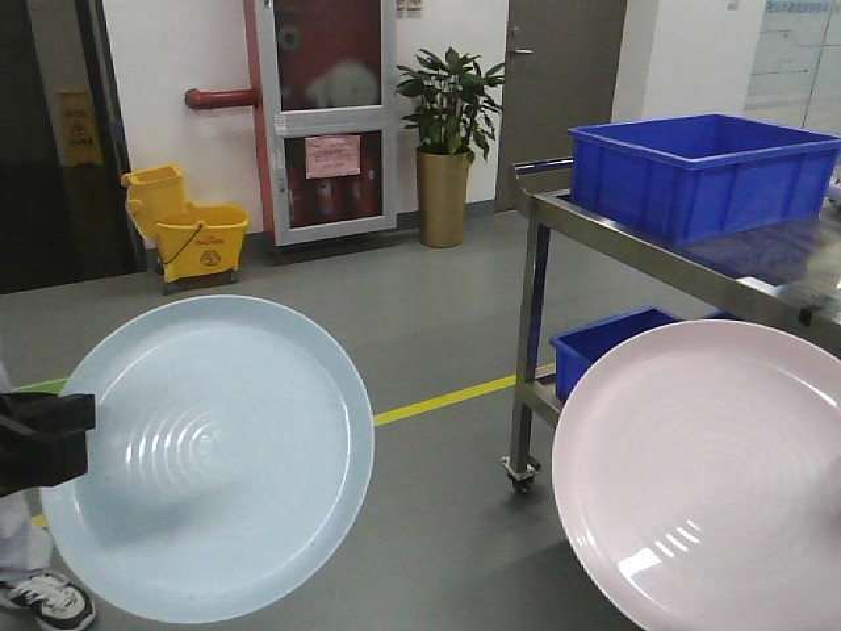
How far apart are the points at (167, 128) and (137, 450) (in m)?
3.195
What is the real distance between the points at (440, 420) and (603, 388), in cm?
181.5
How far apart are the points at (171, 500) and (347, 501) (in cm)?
10.1
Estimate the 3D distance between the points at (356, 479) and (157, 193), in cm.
293.2
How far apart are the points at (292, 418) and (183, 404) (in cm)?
6.7
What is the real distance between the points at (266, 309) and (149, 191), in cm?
286.0
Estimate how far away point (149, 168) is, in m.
3.214
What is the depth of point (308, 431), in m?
0.398
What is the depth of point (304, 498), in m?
0.384
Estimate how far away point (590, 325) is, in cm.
164.3
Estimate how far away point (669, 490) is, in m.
0.373
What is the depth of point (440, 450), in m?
2.047
